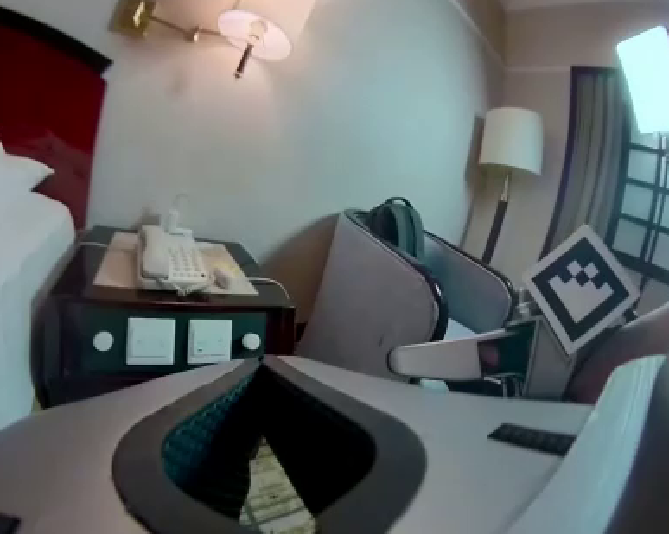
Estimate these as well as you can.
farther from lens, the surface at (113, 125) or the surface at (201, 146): the surface at (201, 146)
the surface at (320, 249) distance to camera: 120.9 cm
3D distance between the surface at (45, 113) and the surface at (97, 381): 74.3 cm
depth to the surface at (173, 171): 69.1 cm
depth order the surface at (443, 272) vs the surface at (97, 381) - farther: the surface at (443, 272)
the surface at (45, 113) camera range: 35.5 cm
